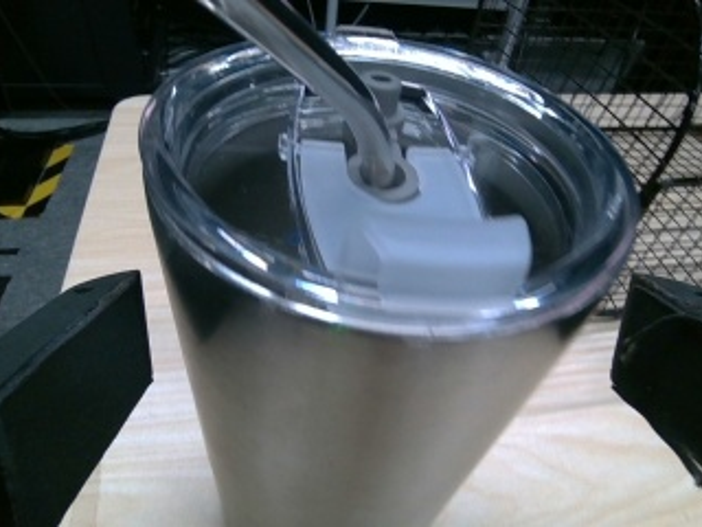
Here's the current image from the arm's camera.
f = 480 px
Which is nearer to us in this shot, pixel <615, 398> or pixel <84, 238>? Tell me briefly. The nearer one is pixel <615, 398>.
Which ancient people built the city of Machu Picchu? The Inca
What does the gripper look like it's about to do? Possibly grasp the tumbler
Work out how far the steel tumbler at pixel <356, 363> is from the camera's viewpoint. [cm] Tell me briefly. The depth is 6.6 centimeters.
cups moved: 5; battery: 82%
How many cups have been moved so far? So far, 5 cups have been moved.
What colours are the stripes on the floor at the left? Yellow and black
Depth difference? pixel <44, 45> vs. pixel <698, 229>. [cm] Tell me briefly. Just about 100.2 centimeters.
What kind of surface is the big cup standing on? A light wooden tabletop
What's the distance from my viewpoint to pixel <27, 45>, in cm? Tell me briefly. Maybe 133.9 centimeters.
